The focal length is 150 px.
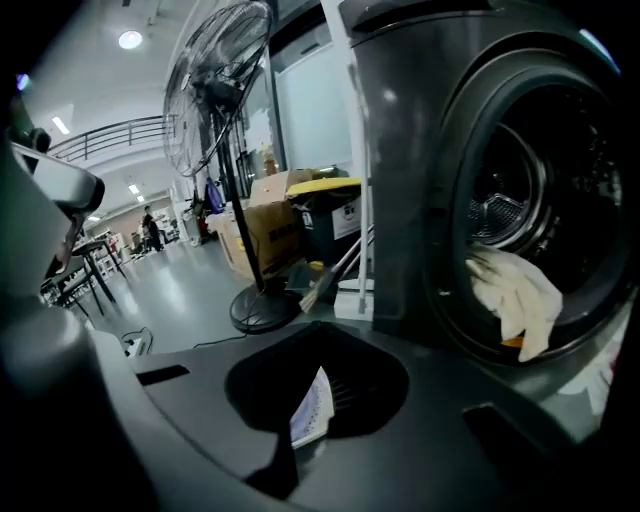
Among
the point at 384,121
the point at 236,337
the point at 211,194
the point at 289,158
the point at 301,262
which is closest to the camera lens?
the point at 384,121

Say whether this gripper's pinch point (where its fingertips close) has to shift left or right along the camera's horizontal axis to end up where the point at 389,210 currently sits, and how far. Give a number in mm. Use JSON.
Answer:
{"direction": "right", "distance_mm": 94}

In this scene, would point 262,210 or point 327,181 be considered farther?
point 262,210

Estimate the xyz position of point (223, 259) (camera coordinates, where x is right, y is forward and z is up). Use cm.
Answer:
(-109.1, 148.0, -9.1)

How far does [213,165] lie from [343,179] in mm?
2918

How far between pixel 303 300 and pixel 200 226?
9.848ft

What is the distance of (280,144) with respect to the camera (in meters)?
1.425

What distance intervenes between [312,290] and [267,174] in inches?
47.34

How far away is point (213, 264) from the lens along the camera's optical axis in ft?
4.581

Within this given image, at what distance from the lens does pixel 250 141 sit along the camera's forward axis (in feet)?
5.570

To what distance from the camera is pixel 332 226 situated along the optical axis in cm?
75.5

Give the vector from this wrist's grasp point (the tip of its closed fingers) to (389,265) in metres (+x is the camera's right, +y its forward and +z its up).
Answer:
(0.107, 0.110, 0.032)

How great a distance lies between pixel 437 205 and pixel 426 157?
0.188 ft

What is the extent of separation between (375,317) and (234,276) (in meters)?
1.142

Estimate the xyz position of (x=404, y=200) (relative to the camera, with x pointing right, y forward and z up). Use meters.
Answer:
(0.100, 0.169, 0.063)

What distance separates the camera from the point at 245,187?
207.7 cm

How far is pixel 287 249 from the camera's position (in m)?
1.096

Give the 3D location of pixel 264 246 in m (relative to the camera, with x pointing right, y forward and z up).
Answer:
(-0.374, 0.926, 0.030)

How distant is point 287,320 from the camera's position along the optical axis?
0.634 m

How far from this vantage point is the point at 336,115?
3.420ft

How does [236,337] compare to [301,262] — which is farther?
[301,262]

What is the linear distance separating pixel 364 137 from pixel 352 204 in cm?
42.9

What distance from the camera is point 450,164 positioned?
124 mm

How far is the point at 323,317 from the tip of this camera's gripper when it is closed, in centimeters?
58.9

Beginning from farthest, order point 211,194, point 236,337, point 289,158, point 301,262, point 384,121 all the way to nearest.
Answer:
point 211,194, point 289,158, point 301,262, point 236,337, point 384,121

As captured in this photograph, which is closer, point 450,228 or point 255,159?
point 450,228

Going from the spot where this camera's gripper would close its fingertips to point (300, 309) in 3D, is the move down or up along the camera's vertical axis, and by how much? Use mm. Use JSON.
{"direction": "down", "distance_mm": 228}
